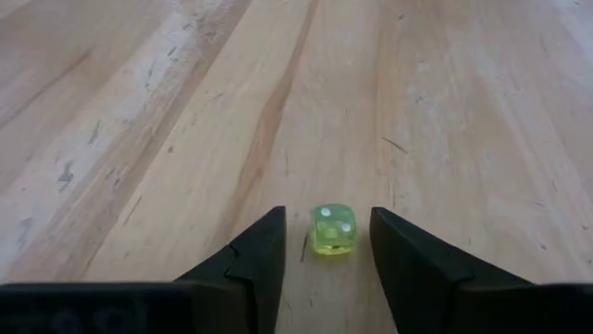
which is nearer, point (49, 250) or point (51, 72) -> In the depth comparison of point (49, 250) and point (51, 72), the closer one is point (49, 250).
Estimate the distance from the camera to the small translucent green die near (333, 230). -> Looking through the camera, the small translucent green die near (333, 230) is about 0.101 m away.
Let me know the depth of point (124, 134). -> By my estimate, point (124, 134) is 0.132 m from the camera.
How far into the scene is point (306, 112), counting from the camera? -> The z-distance from the camera to point (306, 112) is 0.148 m.
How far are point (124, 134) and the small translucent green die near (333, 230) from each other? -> From point (124, 134) to the small translucent green die near (333, 230) it is 0.101 m.
